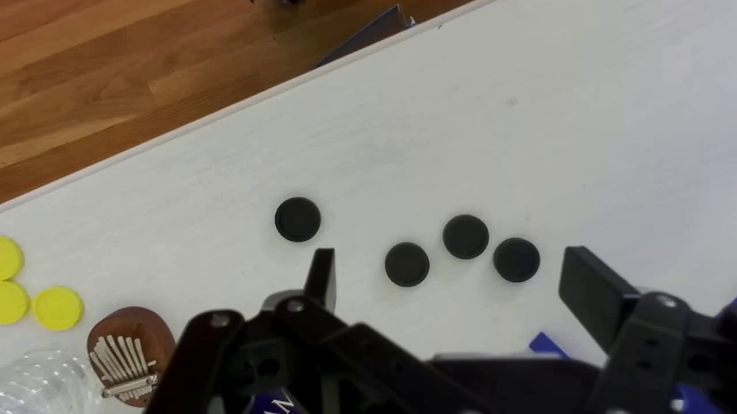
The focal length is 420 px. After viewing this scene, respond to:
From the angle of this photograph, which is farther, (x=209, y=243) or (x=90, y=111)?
(x=90, y=111)

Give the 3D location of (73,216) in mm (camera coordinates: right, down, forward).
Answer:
(-207, 5, 293)

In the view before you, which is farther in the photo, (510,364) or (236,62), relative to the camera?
(236,62)

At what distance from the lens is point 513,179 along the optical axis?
289 millimetres

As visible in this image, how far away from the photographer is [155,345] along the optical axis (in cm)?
28.8

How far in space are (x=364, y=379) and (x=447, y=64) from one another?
9.46 inches

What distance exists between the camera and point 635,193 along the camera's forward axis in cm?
28.9

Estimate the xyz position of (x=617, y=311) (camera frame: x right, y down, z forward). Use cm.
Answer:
(7.2, 3.0, 12.5)

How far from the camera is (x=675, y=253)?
0.969 feet

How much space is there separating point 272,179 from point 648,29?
10.45 inches

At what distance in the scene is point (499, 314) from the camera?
0.304 m

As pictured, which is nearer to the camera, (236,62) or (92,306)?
(92,306)

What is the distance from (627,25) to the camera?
0.898 feet

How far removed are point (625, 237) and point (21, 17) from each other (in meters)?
1.183

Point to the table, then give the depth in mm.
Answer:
(374, 138), 285 mm

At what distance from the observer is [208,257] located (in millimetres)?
297

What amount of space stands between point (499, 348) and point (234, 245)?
0.204 meters

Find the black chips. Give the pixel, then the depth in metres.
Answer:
(465, 236), 0.289 metres

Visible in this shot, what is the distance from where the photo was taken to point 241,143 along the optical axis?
28.5cm
